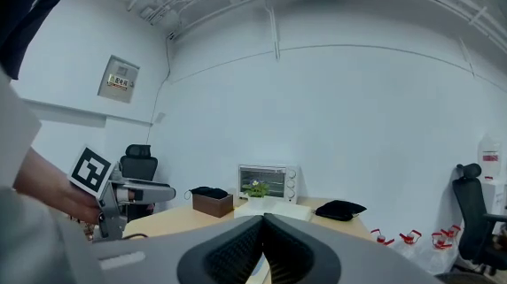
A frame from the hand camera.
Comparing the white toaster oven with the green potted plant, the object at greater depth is the white toaster oven.
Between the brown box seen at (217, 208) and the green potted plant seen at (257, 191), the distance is 230 millimetres.
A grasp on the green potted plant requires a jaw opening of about 104 millimetres.
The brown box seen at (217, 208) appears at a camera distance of 627 millimetres.
